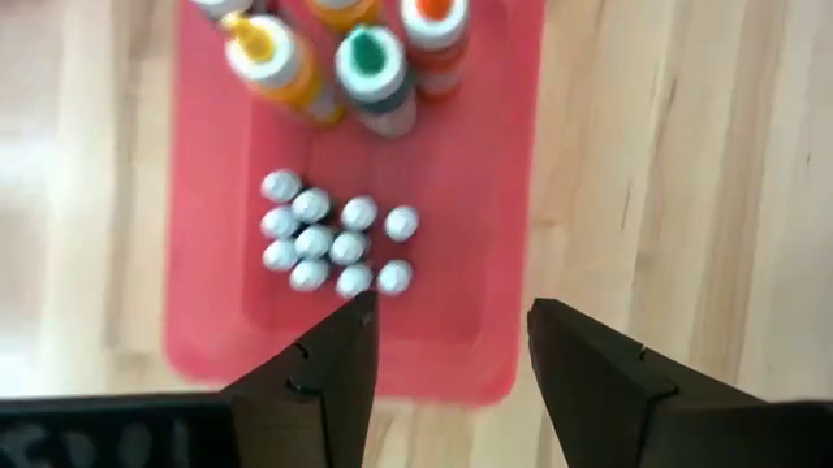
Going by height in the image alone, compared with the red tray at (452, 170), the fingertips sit lower.
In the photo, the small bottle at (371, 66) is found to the left of the gripper.
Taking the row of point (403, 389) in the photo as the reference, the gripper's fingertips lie above it.
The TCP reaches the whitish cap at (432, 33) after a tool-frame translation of 0.5 cm left, 7.7 cm up and 11.1 cm forward.
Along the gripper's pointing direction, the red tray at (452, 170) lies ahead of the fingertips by 19.0 cm.
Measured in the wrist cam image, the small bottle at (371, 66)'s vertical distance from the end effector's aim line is 6.4 cm up.
